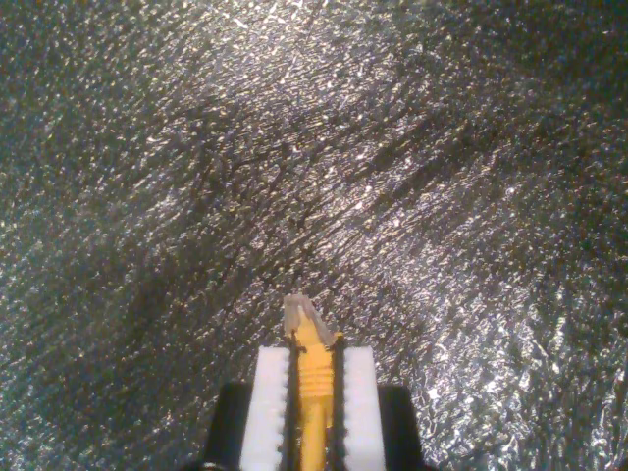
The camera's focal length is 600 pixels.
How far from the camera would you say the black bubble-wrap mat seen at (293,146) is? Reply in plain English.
24.9 centimeters from the camera.
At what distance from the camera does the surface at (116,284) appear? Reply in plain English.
The surface at (116,284) sits about 24.9 centimeters away.
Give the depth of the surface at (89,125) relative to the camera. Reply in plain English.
It's about 24.6 centimeters away.
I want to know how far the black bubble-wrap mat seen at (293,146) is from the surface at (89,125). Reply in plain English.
approx 8.3 centimeters
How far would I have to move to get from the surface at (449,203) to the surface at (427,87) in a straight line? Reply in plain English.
approx 4.9 centimeters
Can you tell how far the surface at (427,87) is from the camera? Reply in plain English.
About 24.9 centimeters from the camera.
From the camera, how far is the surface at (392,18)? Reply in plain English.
24.8 centimeters or so.
